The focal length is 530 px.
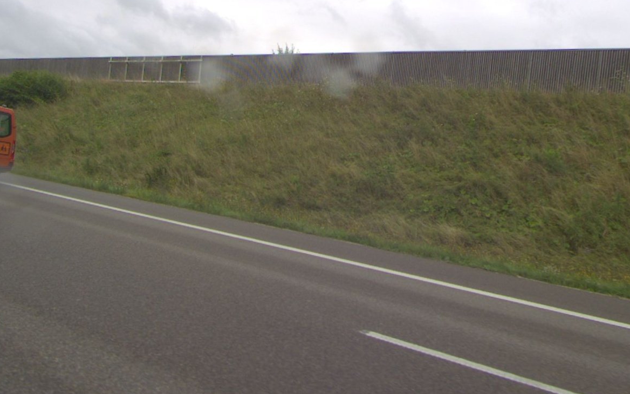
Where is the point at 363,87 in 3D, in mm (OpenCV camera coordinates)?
(2549, -5480, 27393)

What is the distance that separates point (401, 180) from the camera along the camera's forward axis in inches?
770

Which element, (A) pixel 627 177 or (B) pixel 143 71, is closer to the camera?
(A) pixel 627 177

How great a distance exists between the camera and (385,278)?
29.4 feet

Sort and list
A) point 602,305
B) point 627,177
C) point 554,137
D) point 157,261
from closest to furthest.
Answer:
1. point 157,261
2. point 602,305
3. point 627,177
4. point 554,137

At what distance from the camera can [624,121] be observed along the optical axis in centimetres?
1833

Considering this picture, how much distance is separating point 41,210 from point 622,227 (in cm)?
1486

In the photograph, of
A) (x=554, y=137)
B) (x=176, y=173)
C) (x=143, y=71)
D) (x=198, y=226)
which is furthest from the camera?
(x=143, y=71)

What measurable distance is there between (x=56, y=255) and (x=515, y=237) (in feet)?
40.2

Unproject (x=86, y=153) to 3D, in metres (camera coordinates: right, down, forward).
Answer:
(-12.36, -2.28, 30.14)

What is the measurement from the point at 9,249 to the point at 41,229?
2261 mm

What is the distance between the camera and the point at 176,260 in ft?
27.3

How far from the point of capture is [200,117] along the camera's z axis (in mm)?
30927

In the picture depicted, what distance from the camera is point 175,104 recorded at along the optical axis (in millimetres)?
33598

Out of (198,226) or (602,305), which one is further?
(198,226)

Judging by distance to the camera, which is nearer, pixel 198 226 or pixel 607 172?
pixel 198 226

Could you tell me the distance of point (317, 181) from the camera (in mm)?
21368

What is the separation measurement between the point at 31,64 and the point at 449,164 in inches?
1750

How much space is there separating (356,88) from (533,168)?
11.5 meters

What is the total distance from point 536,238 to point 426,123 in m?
8.93

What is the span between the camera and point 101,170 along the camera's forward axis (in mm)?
27246

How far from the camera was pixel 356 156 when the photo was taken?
73.6ft

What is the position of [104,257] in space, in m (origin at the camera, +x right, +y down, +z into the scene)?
(-3.03, 0.83, 8.06)
